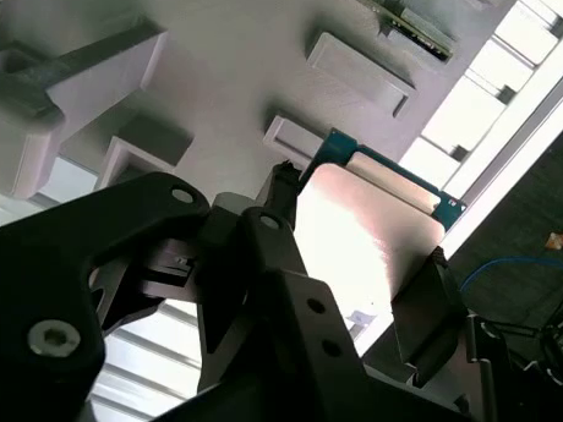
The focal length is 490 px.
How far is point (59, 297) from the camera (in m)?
0.07
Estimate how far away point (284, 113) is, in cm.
26.4
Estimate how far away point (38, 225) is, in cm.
8.3
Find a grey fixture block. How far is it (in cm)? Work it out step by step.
Pixel: (332, 56)
Opposite edges: (315, 46), (407, 103)
Size in the image = sqrt((407 - 315)^2 + (103 - 46)^2) = 108 px
Actual size ≈ 5.5 cm
Distance = focal length * actual size / size in the image = 490 * 5.5 / 108 = 25.0 cm
